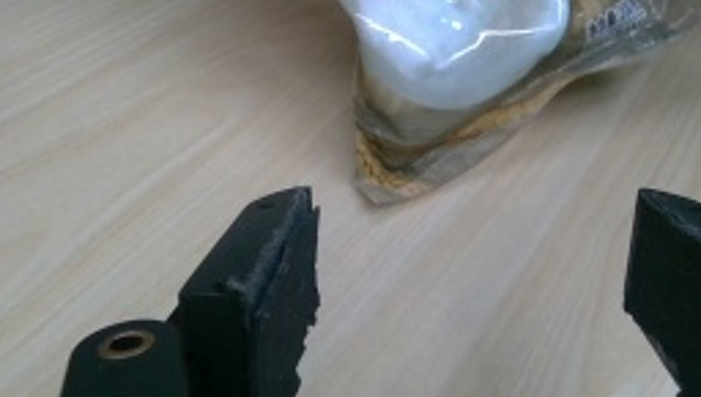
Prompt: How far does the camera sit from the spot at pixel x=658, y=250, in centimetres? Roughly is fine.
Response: 9

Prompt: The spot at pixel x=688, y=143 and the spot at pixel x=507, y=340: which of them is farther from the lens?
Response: spot at pixel x=688, y=143

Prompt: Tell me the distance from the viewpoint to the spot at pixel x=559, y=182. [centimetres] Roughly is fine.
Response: 21

